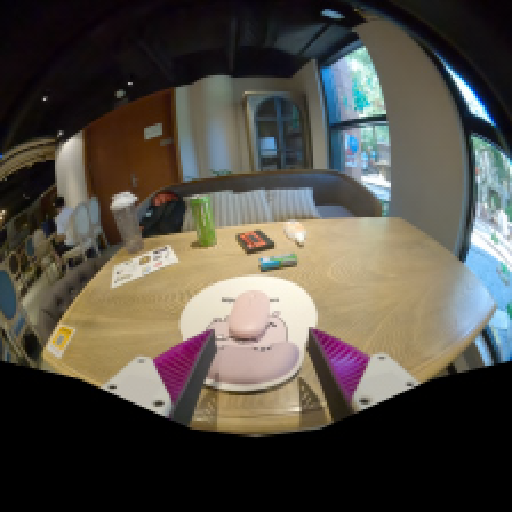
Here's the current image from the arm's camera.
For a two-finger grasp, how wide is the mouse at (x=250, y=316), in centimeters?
5.7 centimeters
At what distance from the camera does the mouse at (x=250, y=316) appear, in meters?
0.297 meters
